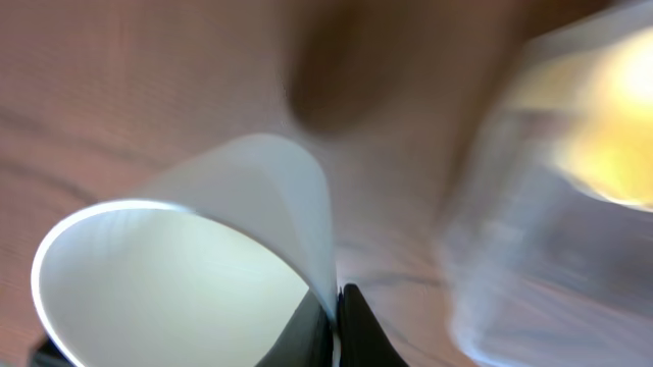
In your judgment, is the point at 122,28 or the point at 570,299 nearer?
the point at 122,28

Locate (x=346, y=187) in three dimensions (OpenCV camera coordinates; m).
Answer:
(0.013, 0.002, 0.253)

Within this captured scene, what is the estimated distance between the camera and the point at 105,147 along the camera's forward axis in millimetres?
253

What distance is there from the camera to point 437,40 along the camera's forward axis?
0.722 ft

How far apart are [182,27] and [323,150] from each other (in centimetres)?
12.9

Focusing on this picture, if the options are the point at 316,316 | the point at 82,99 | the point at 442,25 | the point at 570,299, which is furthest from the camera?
the point at 570,299

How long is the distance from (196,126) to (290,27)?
0.099m

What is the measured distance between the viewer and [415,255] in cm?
26.7

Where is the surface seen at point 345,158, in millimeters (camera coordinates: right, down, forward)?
(12, -19, 247)

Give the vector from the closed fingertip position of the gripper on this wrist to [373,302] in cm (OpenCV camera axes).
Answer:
(3.9, 6.7, 18.7)

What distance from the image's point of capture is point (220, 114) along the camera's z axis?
0.242 metres

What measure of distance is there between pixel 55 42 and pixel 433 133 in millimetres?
275

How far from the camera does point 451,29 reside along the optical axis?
8.57 inches

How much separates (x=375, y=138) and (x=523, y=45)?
4.50 inches

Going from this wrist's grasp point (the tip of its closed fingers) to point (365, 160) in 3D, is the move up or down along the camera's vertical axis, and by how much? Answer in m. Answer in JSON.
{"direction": "up", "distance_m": 0.051}

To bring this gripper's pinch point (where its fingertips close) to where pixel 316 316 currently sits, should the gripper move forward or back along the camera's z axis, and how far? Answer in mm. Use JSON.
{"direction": "back", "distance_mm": 22}

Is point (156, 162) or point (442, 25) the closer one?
point (442, 25)

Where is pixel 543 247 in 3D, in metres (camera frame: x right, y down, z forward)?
(0.168, 0.050, 0.258)

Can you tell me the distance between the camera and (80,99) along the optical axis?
24.3cm

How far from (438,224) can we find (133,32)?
26.2cm

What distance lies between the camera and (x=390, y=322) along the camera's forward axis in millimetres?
288

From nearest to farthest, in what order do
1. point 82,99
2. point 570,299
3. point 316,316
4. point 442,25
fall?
point 316,316 → point 442,25 → point 82,99 → point 570,299

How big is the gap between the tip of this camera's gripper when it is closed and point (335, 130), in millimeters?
163

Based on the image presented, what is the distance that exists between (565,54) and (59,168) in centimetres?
38.0

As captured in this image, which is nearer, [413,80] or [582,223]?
[413,80]

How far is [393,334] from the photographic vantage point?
0.957ft

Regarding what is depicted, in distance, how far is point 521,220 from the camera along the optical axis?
253 mm
